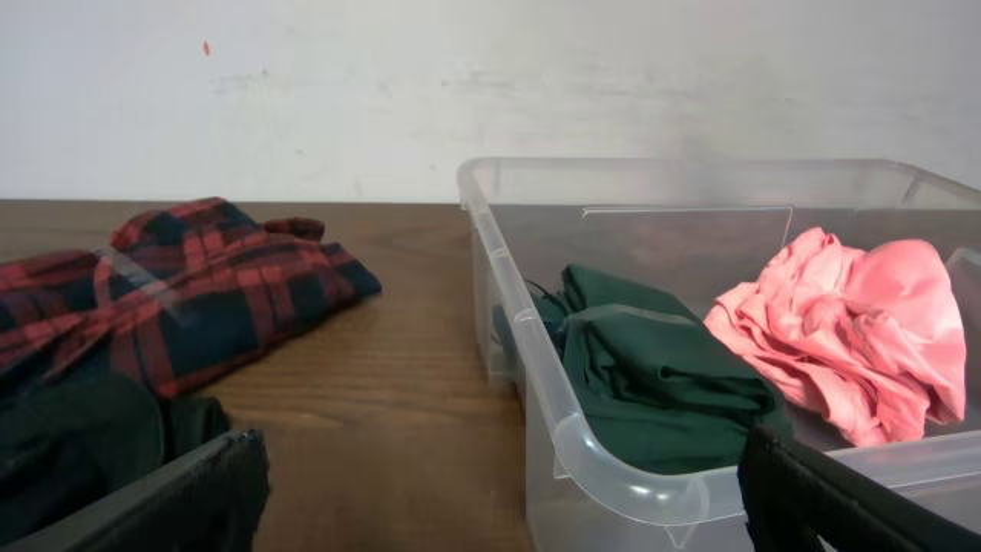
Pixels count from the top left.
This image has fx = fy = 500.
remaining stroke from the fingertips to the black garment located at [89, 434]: 11.1 cm
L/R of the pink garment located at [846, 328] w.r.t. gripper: right
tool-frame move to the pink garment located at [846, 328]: 22.7 cm right, then 9.7 cm down, then 20.0 cm forward
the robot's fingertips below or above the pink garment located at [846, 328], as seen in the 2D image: below
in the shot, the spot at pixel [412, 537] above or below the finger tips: below
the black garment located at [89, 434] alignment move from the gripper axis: 19.7 cm left, then 10.2 cm down
